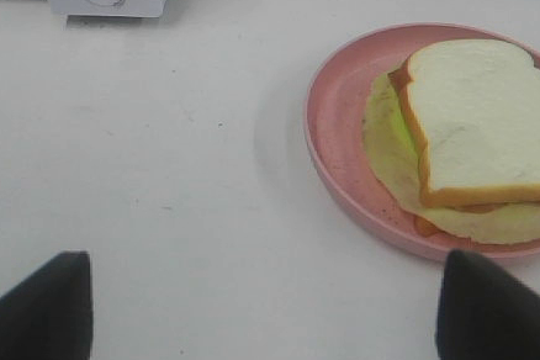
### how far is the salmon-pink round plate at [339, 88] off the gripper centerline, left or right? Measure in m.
Best guess: 0.06 m right.

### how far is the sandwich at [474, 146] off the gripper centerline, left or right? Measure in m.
Best guess: 0.13 m right.

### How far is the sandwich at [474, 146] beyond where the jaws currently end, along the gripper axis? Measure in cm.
About 26 cm, forward only.

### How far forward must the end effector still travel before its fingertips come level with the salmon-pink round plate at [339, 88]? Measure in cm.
About 35 cm, forward only.

